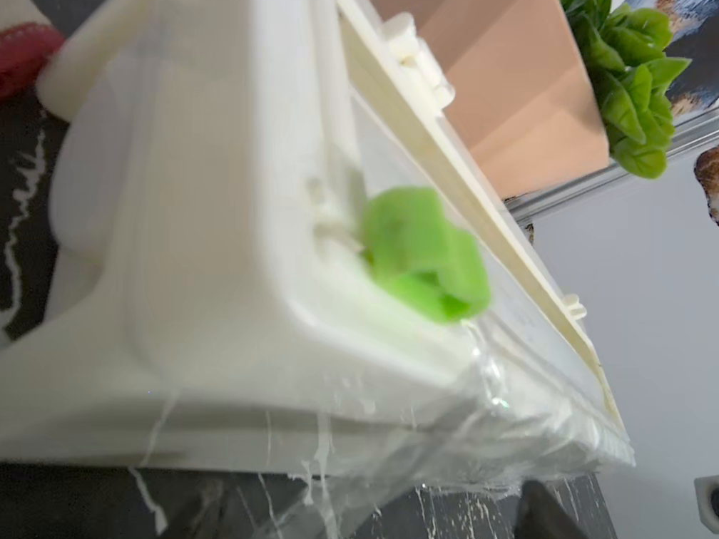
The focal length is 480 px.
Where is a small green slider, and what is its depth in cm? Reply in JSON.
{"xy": [425, 255], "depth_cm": 5.9}
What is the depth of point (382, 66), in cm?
10.0
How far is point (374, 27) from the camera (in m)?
0.103
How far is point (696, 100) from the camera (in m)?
0.652
